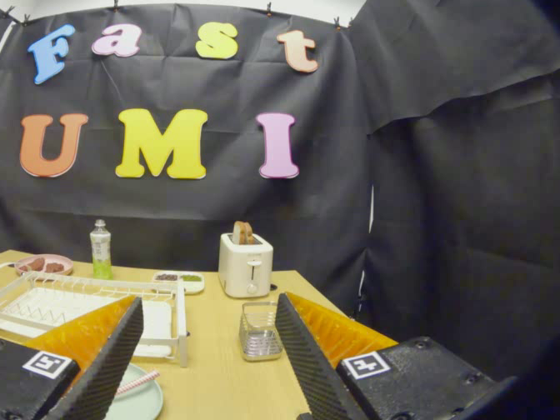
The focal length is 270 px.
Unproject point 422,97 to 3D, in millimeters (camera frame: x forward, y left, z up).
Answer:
(728, -510, 401)

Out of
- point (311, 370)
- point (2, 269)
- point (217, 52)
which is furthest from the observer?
point (217, 52)

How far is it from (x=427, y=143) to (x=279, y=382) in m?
0.841

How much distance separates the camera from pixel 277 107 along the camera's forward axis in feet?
3.328

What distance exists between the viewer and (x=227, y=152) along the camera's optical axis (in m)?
0.973

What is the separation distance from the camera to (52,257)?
666 mm

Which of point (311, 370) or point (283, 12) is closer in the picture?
point (311, 370)

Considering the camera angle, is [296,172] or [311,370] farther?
[296,172]

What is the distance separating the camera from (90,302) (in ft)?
1.510

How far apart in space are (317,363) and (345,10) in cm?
169.7

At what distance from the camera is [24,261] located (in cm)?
56.2

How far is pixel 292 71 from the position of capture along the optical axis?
3.351 ft

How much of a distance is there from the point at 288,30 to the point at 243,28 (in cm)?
21.9

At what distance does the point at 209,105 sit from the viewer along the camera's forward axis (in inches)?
37.20

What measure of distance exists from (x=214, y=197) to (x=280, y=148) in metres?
0.334

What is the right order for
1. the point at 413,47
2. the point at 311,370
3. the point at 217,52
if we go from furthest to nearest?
1. the point at 217,52
2. the point at 413,47
3. the point at 311,370

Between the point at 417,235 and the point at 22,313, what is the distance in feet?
3.695

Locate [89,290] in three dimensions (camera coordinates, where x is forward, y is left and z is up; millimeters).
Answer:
(532, 467, -252)

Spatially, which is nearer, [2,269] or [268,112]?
[2,269]

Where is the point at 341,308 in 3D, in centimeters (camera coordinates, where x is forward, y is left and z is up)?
(114.2, -30.6, -51.5)

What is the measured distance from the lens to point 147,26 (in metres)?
0.813

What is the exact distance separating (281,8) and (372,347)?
1520 mm

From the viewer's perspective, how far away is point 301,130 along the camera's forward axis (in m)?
1.027
